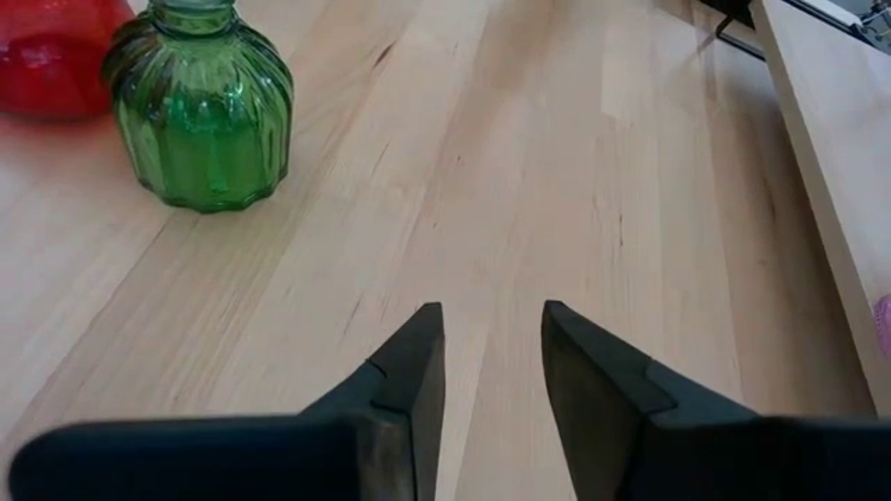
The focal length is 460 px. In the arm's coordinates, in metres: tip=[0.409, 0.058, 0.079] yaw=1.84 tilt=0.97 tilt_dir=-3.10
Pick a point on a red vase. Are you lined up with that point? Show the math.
Red vase: pixel (50, 56)
Where the gripper would land if it went straight down: (407, 410)
Gap right in the image ≈ -0.149 m
Gap up in the image ≈ 0.109 m
Image right, in the arm's axes = (cos(yaw), sin(yaw)) = (cos(1.84), sin(1.84)) = (-0.266, 0.964)
Image up, in the arm's axes = (-sin(yaw), cos(yaw)) = (-0.964, -0.266)
Move = gap right * image right + gap up * image up = -0.149 * (-0.266, 0.964) + 0.109 * (-0.964, -0.266) = (-0.065, -0.173) m
Target = tip + move = (0.409, 0.058) + (-0.065, -0.173) = (0.344, -0.115) m
Length of the move = sqrt((-0.065)^2 + (-0.173)^2) = 0.185 m
Lined up (within 0.02 m)? 0.185 >= 0.02, so no
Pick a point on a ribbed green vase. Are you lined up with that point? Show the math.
Ribbed green vase: pixel (202, 118)
Where the gripper would land if it went straight down: (407, 410)
Gap right in the image ≈ -0.088 m
Gap up in the image ≈ 0.080 m
Image right, in the arm's axes = (cos(yaw), sin(yaw)) = (cos(1.84), sin(1.84)) = (-0.266, 0.964)
Image up, in the arm's axes = (-sin(yaw), cos(yaw)) = (-0.964, -0.266)
Move = gap right * image right + gap up * image up = -0.088 * (-0.266, 0.964) + 0.080 * (-0.964, -0.266) = (-0.054, -0.106) m
Target = tip + move = (0.409, 0.058) + (-0.054, -0.106) = (0.355, -0.048) m
Length of the move = sqrt((-0.054)^2 + (-0.106)^2) = 0.119 m
Lined up (within 0.02 m)? 0.119 >= 0.02, so no
